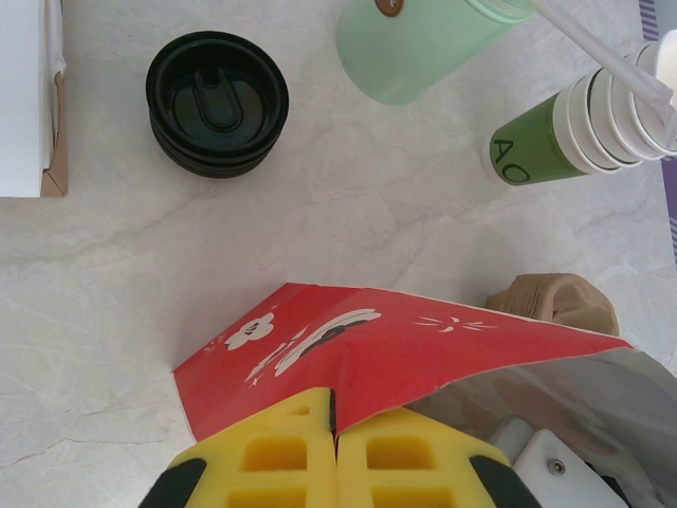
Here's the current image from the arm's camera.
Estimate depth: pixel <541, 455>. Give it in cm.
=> 15.0 cm
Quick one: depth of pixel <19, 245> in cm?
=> 26.3 cm
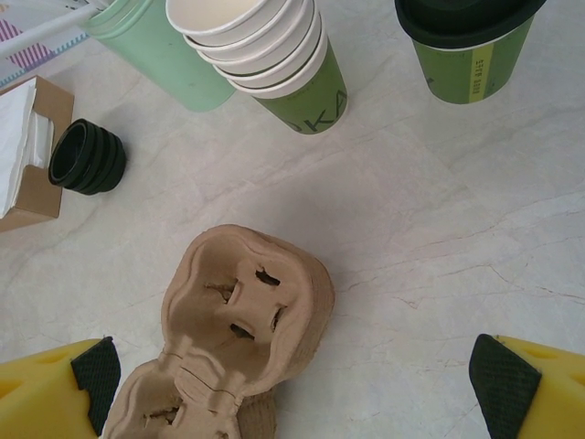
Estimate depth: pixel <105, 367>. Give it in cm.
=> 8.9 cm
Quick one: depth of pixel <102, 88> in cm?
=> 54.2 cm
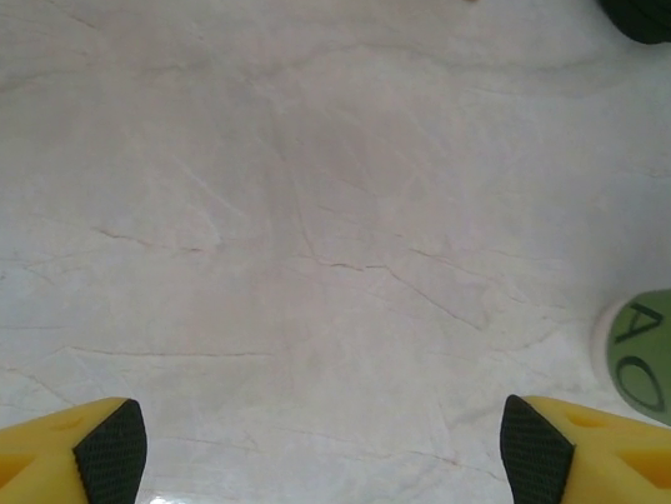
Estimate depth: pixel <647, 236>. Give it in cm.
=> 28.3 cm
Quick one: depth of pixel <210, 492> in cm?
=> 22.2 cm
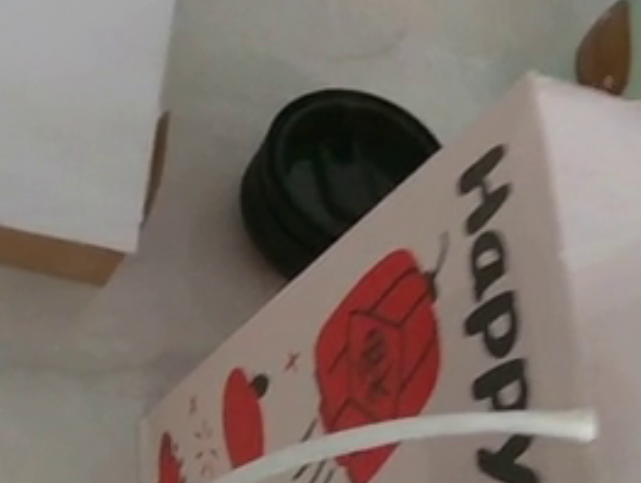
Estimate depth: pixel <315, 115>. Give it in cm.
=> 44.4 cm
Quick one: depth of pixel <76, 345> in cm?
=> 39.7 cm
